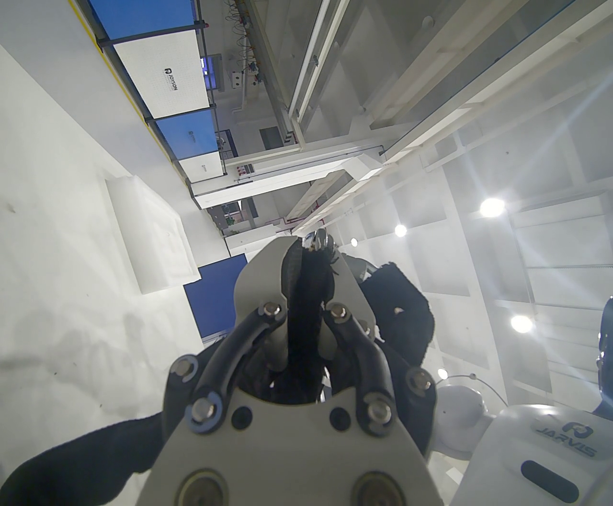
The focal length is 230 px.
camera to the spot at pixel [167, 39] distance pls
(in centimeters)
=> The depth is 258.5 cm.
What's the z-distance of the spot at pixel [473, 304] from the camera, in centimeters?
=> The camera is 402.9 cm from the spot at pixel [473, 304].
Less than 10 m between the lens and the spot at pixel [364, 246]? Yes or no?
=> Yes
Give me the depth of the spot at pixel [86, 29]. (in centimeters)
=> 201.2 cm, roughly.
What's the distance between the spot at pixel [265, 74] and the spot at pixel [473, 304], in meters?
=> It comes to 6.678 m.
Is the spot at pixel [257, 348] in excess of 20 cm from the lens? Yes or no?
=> No
